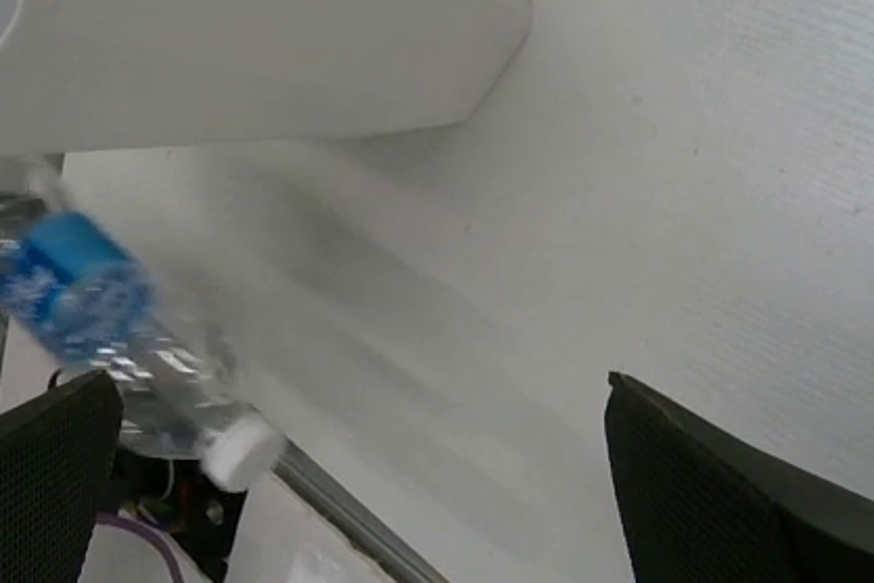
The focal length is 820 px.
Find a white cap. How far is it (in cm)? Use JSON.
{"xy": [249, 448], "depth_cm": 31.9}
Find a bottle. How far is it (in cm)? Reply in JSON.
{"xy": [63, 276], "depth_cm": 34.1}
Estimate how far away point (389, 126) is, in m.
0.439
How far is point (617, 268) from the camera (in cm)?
42.4
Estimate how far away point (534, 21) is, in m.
0.447
